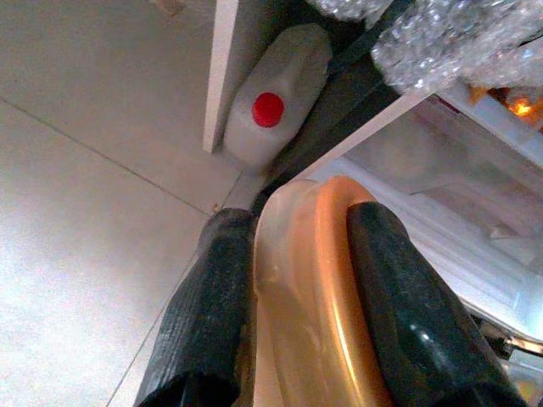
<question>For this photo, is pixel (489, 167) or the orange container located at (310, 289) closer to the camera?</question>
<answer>the orange container located at (310, 289)</answer>
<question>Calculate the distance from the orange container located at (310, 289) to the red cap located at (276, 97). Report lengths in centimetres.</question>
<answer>about 41.1 cm</answer>
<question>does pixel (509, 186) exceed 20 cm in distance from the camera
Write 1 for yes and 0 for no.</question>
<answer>1</answer>
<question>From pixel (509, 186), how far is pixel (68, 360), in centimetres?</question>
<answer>about 73.1 cm</answer>
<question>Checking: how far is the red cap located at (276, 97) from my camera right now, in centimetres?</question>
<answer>about 45.0 cm</answer>
